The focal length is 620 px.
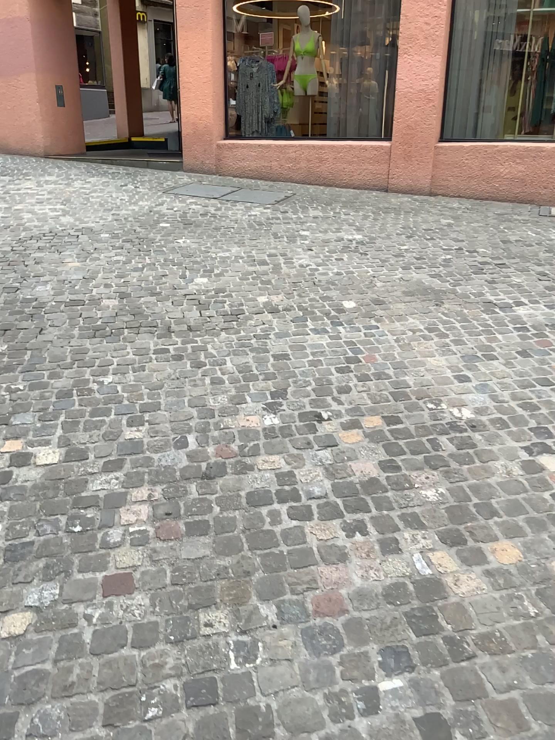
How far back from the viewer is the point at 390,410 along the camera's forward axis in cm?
281

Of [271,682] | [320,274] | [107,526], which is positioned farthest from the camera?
[320,274]

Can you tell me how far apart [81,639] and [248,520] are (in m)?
0.66

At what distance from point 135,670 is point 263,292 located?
2882 mm

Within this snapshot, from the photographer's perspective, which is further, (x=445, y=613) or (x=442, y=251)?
(x=442, y=251)

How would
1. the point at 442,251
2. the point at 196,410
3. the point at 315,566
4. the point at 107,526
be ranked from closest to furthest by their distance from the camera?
the point at 315,566, the point at 107,526, the point at 196,410, the point at 442,251

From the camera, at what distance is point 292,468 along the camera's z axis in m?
2.42

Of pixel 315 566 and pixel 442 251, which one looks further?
pixel 442 251

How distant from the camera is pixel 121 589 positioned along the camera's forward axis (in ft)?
6.13

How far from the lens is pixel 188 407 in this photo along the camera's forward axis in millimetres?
2824

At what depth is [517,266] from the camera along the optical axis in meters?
4.69

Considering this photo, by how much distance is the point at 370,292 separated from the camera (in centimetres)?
419

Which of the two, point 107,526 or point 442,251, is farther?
point 442,251

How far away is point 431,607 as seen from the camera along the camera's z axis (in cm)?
181

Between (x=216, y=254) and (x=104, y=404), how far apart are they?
7.61 ft

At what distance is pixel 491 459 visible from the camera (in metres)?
2.48

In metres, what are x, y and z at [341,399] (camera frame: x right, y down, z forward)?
(0.31, 0.17, 2.90)

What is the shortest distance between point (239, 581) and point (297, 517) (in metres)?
0.35

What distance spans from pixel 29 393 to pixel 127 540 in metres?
1.20

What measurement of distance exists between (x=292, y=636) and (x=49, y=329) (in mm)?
2524

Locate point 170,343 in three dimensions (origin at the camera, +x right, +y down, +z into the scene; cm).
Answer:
(-59, -10, 345)

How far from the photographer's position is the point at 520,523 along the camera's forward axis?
7.00ft

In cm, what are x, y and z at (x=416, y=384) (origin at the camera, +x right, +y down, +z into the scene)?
(69, 11, 303)
